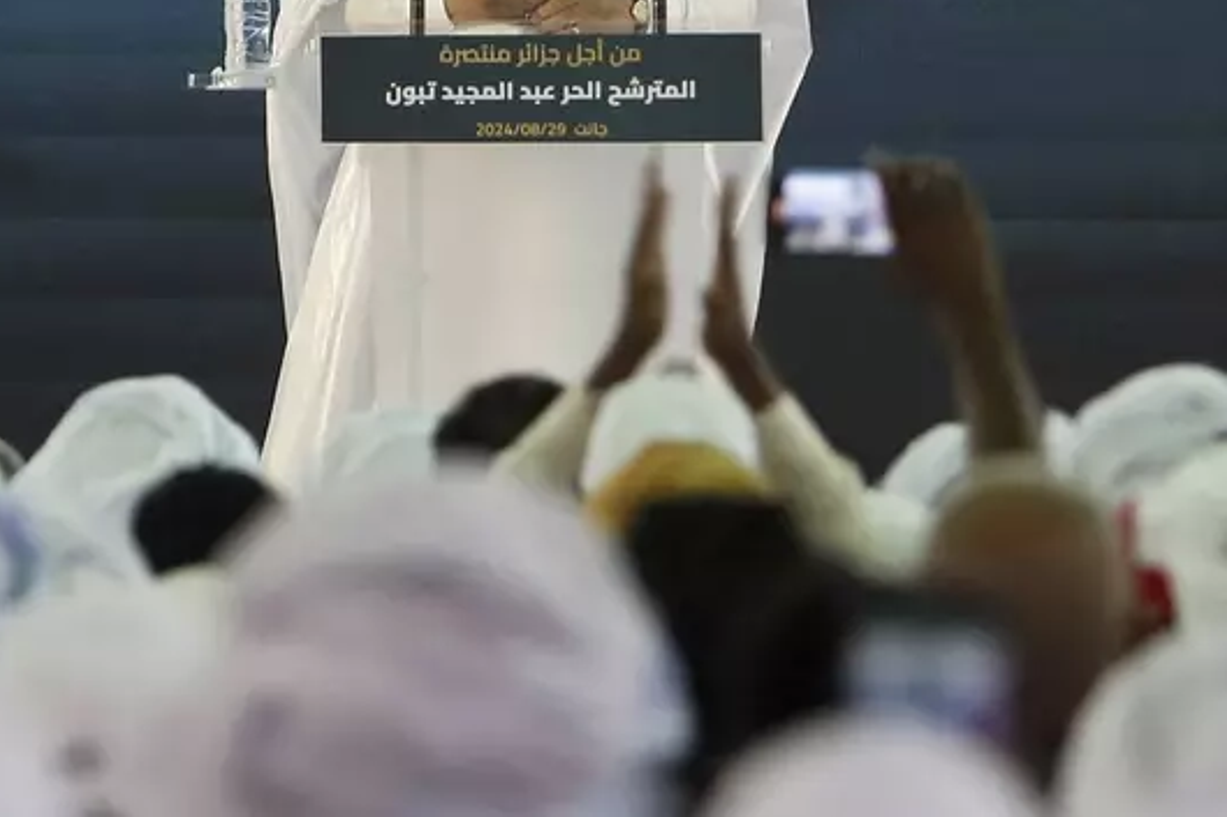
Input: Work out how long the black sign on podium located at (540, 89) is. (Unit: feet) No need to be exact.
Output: 2 feet
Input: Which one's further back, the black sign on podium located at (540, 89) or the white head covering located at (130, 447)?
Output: the black sign on podium
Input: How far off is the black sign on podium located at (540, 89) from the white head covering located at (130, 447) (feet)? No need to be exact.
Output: 6 feet
